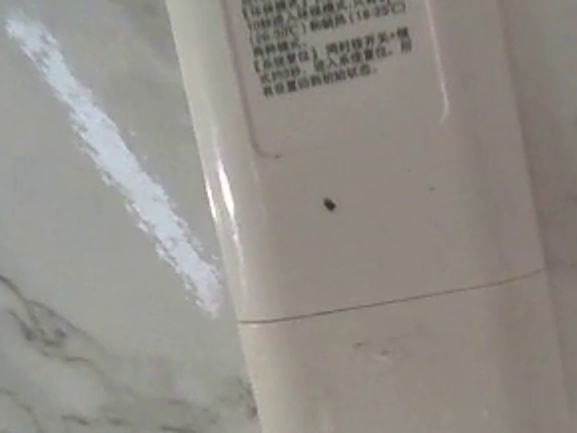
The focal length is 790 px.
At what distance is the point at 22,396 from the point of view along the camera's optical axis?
6.46 inches

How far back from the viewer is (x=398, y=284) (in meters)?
0.13

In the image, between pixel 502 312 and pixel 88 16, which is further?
pixel 88 16

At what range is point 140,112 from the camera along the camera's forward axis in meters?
0.15

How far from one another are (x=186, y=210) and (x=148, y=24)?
0.113 feet

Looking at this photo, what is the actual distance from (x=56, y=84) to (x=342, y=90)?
0.197 feet

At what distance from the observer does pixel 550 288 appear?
136mm

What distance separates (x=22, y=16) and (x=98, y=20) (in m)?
0.01

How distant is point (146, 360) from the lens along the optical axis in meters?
0.16

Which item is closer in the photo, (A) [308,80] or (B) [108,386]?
(A) [308,80]

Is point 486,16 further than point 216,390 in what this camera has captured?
No

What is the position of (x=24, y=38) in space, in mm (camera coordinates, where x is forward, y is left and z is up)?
(155, 49, 33)

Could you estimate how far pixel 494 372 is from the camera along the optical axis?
126 mm

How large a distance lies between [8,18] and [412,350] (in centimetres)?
9.7

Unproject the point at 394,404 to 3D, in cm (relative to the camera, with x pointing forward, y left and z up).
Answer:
(12.9, -1.8, -3.1)

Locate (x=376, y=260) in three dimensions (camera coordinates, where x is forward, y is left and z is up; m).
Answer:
(0.126, -0.014, -0.007)

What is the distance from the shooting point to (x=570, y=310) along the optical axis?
136 mm

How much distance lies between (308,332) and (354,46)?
0.05m

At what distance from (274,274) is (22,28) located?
69 mm

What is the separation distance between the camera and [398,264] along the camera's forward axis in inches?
4.92

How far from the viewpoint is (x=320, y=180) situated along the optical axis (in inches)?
4.96
